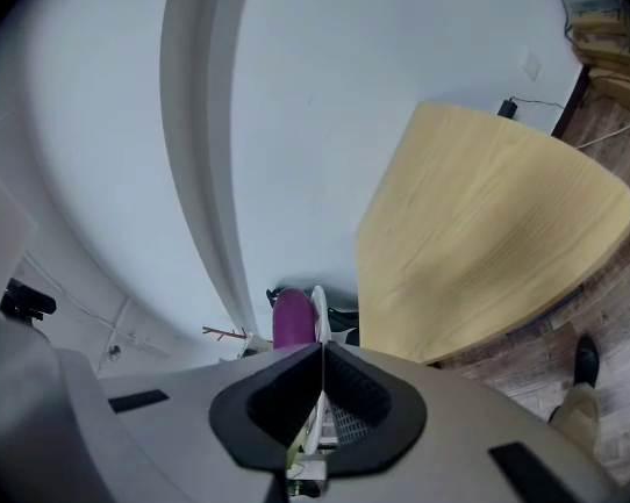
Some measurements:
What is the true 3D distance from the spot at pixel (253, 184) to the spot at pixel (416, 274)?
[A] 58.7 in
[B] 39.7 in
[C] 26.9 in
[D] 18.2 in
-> C
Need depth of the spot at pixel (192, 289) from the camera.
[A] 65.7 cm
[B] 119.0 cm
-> B
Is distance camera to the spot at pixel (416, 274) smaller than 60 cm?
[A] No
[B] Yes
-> B
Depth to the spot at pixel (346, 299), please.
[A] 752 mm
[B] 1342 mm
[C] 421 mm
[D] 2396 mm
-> B
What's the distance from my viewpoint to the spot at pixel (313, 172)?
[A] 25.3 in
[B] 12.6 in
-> A
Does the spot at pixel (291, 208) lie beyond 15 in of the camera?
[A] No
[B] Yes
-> B
